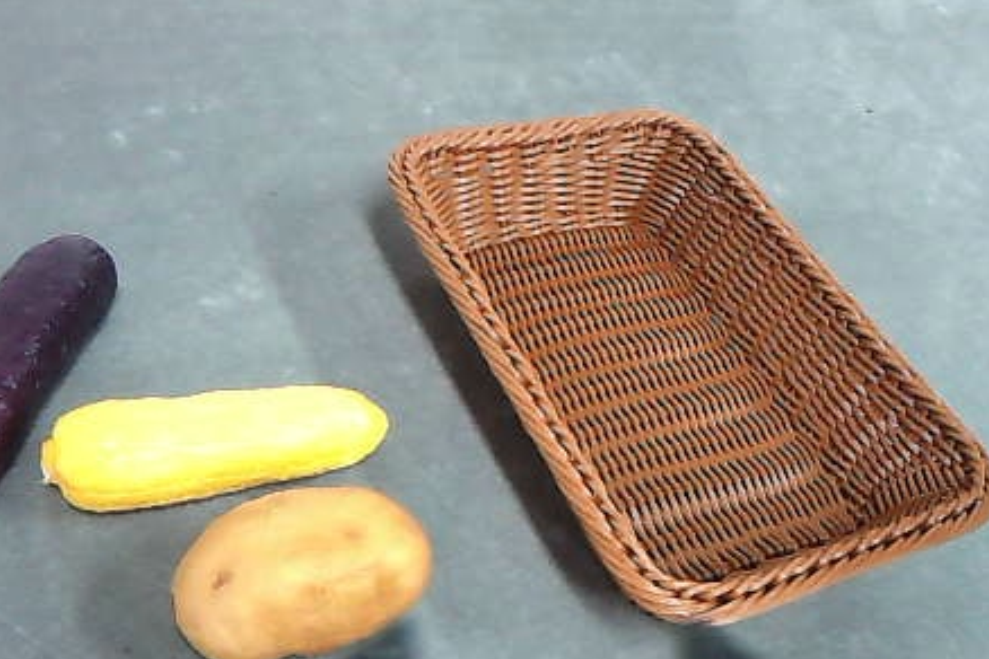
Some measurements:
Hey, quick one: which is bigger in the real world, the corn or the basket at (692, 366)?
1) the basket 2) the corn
1
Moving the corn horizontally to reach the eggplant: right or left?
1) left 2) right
1
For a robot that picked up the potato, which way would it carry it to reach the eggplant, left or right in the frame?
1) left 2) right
1
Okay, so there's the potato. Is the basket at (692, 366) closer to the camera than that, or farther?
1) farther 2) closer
1
